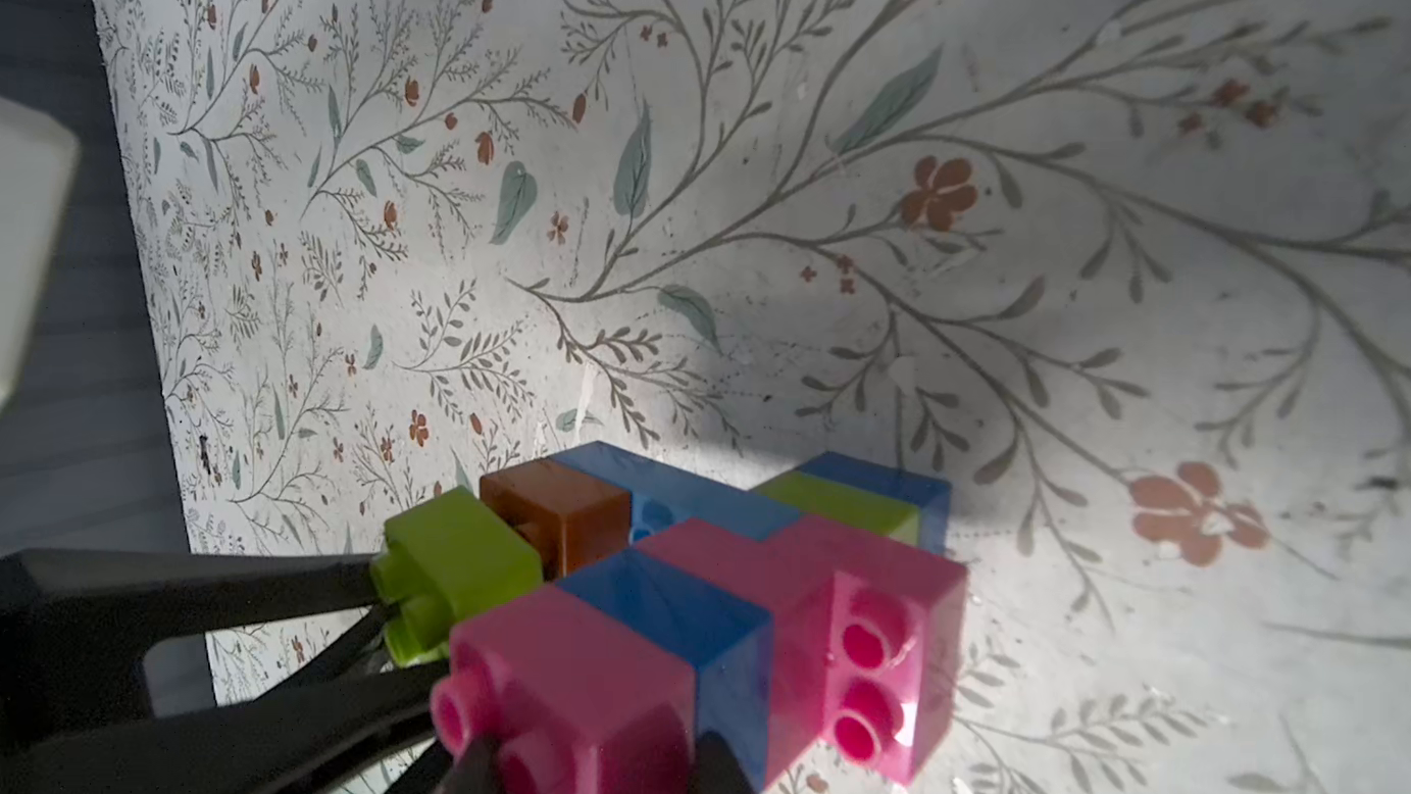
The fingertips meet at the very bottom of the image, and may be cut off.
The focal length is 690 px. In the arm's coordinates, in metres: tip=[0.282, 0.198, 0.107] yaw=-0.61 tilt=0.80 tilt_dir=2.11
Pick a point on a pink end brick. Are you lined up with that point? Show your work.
Pink end brick: at (588, 713)
Spot straight below the gripper: (612, 768)
Gap right in the picture ≈ 0.004 m
Gap up in the picture ≈ 0.014 m
Picture right, in the arm's axes = (cos(yaw), sin(yaw)) = (cos(-0.61), sin(-0.61)) = (0.820, -0.573)
Picture up, in the arm's axes = (-sin(yaw), cos(yaw)) = (0.573, 0.820)
Move = gap right × picture right + gap up × picture up = 0.004 × (0.820, -0.573) + 0.014 × (0.573, 0.820) = (0.011, 0.009) m
Goal = tip + move = (0.282, 0.198) + (0.011, 0.009) = (0.293, 0.207) m
Distance to move = √(0.011² + 0.009²) = 0.014 m
Lined up (within 0.02 m)? 0.014 < 0.02, so yes
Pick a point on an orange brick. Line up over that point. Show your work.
Orange brick: at (560, 508)
Spot straight below the gripper: (612, 768)
Gap right in the picture ≈ -0.047 m
Gap up in the picture ≈ 0.015 m
Picture right, in the arm's axes = (cos(yaw), sin(yaw)) = (cos(-0.61), sin(-0.61)) = (0.820, -0.573)
Picture up, in the arm's axes = (-sin(yaw), cos(yaw)) = (0.573, 0.820)
Move = gap right × picture right + gap up × picture up = -0.047 × (0.820, -0.573) + 0.015 × (0.573, 0.820) = (-0.030, 0.039) m
Goal = tip + move = (0.282, 0.198) + (-0.030, 0.039) = (0.252, 0.237) m
Distance to move = √((-0.030)² + 0.039²) = 0.049 m
Lined up already (within 0.02 m)? 0.049 ≥ 0.02, so no
